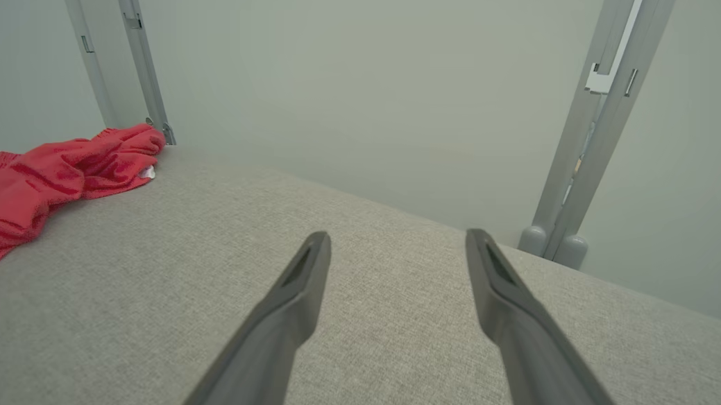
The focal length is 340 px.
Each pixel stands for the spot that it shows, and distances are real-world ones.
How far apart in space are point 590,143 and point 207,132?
2.789 feet

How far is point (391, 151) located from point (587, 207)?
0.341 meters

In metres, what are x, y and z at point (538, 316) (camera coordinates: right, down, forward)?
(0.039, 0.025, 0.070)

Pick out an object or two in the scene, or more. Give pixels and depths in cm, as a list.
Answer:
- garment (32, 187): 31.6 cm

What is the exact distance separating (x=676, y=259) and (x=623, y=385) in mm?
435

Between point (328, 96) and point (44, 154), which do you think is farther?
point (328, 96)

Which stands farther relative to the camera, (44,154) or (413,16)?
(413,16)

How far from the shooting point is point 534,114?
0.491 meters

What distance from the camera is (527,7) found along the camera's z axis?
441 mm

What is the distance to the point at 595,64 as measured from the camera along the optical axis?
1.403 feet

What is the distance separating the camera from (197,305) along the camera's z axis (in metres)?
0.230

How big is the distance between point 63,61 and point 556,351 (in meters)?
1.054

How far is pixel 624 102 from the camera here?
1.406 ft

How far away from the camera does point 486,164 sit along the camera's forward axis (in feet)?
1.833

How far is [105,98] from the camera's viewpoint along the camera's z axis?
869 mm

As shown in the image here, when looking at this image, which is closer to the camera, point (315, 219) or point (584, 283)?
point (584, 283)

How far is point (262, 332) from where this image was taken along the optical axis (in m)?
0.072

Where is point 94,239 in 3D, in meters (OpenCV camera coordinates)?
(-0.226, 0.032, 0.299)
